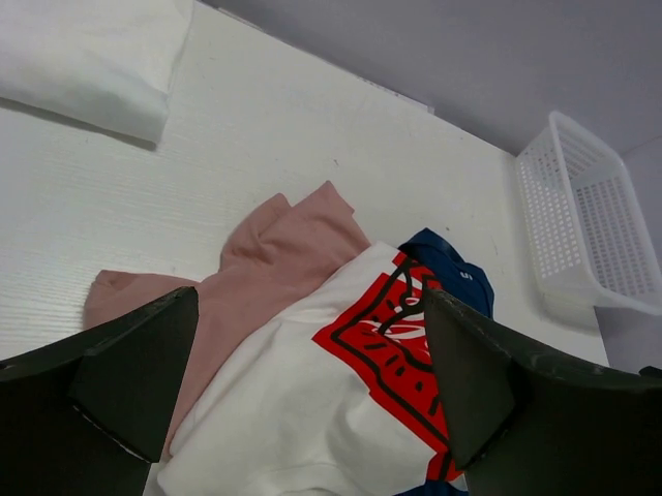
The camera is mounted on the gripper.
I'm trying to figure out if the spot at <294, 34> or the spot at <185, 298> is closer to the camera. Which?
The spot at <185, 298>.
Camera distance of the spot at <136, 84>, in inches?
15.0 inches.
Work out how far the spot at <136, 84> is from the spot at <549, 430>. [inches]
16.8 inches.
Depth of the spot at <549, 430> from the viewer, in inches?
2.6 inches.
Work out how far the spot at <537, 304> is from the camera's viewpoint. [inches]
26.7 inches.
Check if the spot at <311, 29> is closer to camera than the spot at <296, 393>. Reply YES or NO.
NO.
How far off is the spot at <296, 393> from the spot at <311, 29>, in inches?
19.7 inches.
